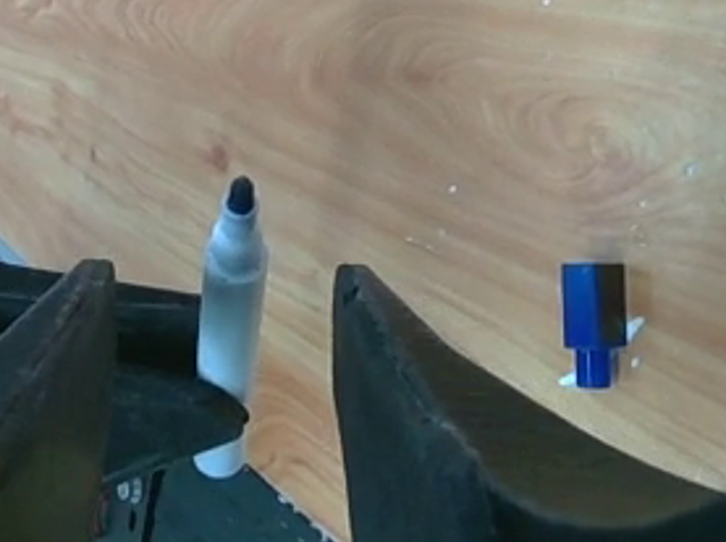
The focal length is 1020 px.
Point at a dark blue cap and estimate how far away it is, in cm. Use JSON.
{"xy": [596, 307], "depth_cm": 26.5}
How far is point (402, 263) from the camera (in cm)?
34.7
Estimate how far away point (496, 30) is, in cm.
31.5
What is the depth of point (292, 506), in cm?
39.2
